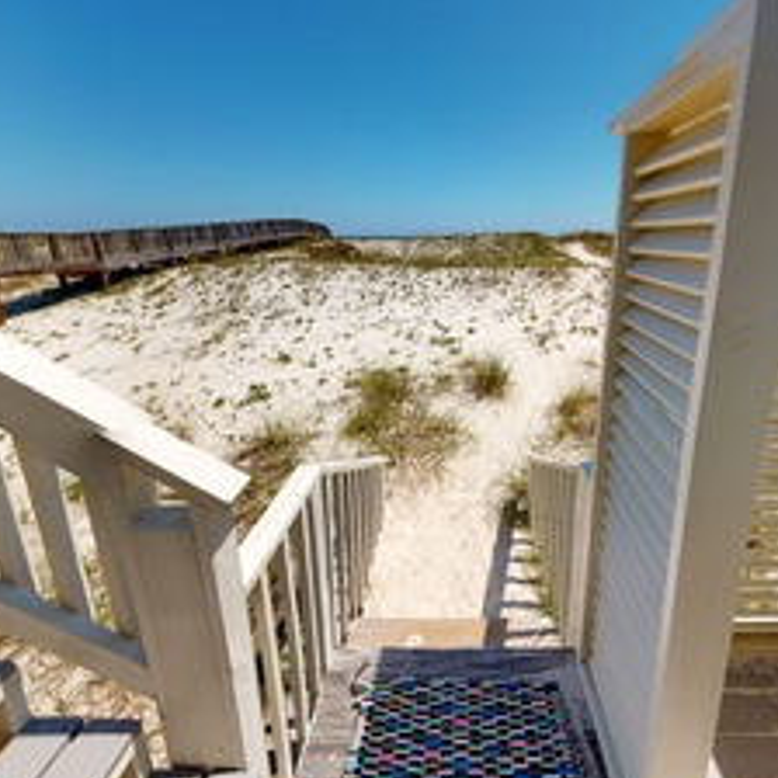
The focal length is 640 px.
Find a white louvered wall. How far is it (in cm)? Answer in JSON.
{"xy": [654, 397], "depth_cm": 171.1}
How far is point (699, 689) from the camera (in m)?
1.542
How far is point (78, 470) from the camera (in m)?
1.255
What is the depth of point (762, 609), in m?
2.455
